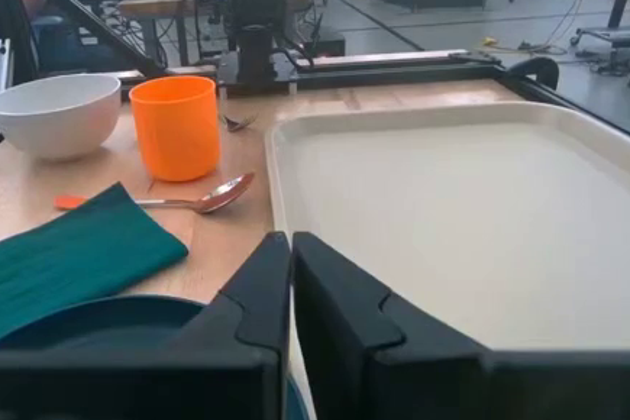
Shifting the gripper to the camera's right: is that moving closer to the orange handle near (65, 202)?
(A) no
(B) yes

(A) no

If this photo were cropped to just its left half, would most of the orange cup survive the crop?
(A) yes
(B) no

(A) yes

After a quarter turn counterclockwise, is the orange cup above or below the orange handle?
(A) below
(B) above

(B) above

